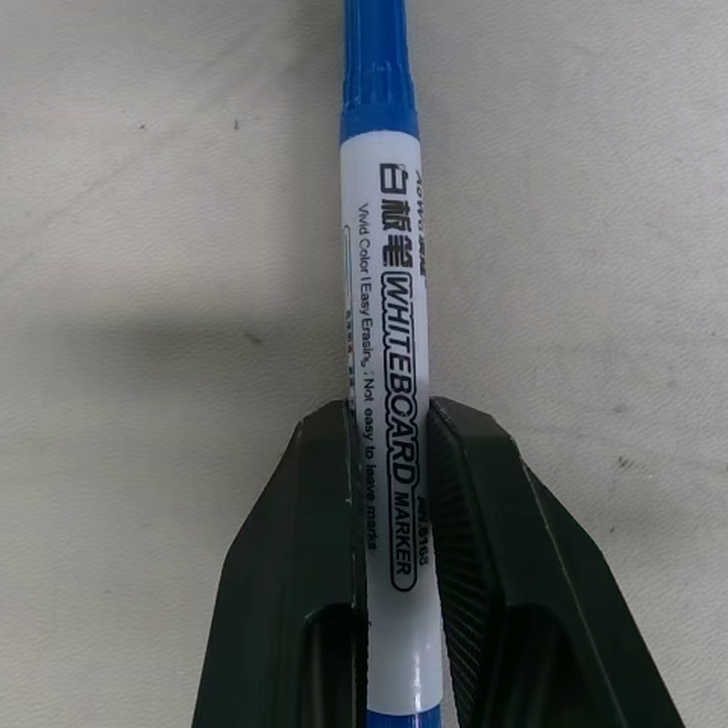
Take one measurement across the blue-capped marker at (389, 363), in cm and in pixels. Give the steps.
Actual size ≈ 1.2 cm
Endpoints: (347, 366), (427, 362)
Apparent size = √((427 − 347)² + (366 − 362)²) = 80 px
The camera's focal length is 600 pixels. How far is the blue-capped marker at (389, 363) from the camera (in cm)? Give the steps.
Distance = focal length × actual size / apparent size = 600 × 1.2 / 80 = 9.0 cm
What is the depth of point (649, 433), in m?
0.108
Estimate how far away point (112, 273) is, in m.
0.110
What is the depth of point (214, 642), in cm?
5.8
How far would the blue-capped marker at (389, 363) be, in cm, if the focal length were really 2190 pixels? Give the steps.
Distance = focal length × actual size / apparent size = 2190 × 1.2 / 80 = 32.9 cm
